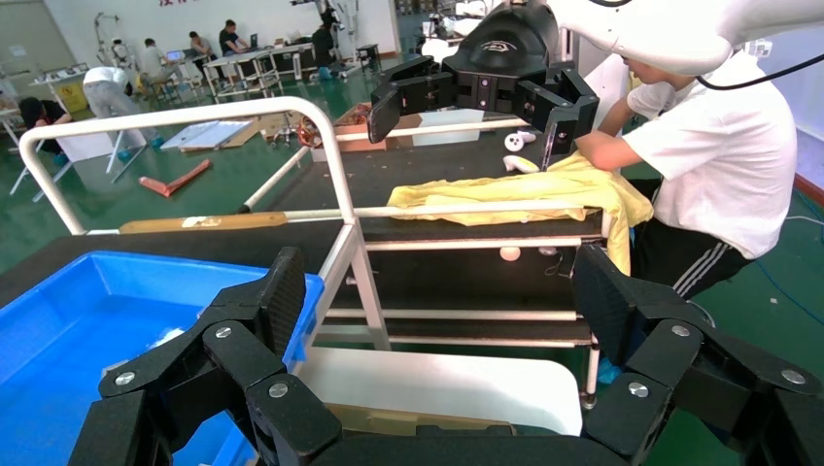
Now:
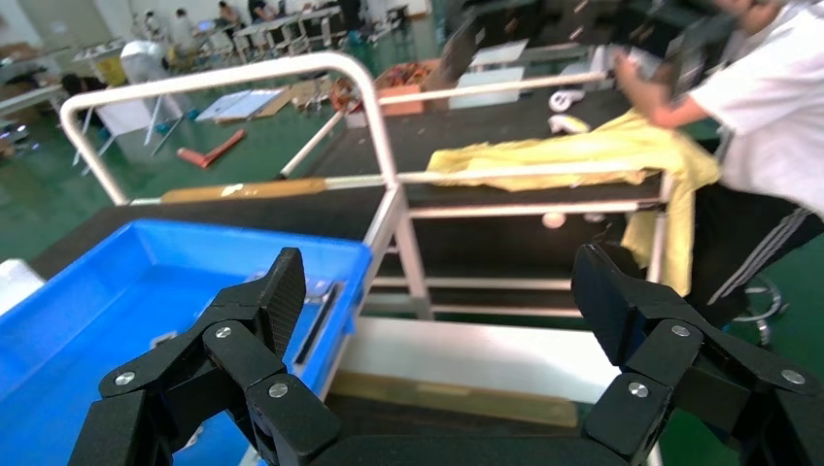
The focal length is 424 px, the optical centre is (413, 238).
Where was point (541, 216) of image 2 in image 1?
[498, 250]
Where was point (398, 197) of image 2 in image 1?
[355, 231]
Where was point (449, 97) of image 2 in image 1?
[412, 135]
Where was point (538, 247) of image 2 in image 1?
[494, 279]
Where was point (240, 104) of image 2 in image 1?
[207, 134]
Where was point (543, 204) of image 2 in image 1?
[495, 238]
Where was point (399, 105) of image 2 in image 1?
[363, 141]
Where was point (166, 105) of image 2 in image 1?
[130, 133]
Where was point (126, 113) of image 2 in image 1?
[86, 139]
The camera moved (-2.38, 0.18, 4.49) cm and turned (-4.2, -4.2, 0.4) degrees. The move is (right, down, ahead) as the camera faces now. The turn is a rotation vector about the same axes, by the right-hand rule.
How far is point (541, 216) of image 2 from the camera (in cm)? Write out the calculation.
In image 1: (498, 250)
Lens distortion: small
Without the rotation = (498, 250) rotated by (4.2, 4.2, -0.4) degrees = (531, 218)
Parallax in x = 531 - 541 = -10 px
Pixels from centre = 531 - 413 = 118 px
Depth = (focal length · move right - pixels from centre · move ahead) / parallax = (424 · (-2.38) - 118 · 4.49) / (-10) = (-1009.12 - 529.82) / (-10) = -1538.94 / (-10) = 153.9 cm
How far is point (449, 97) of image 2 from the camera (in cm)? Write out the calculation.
In image 1: (412, 135)
Lens distortion: small
Without the rotation = (412, 135) rotated by (4.2, 4.2, -0.4) degrees = (443, 101)
Parallax in x = 443 - 449 = -6 px, too small to triangulate
Depth ≈ 177.1 cm
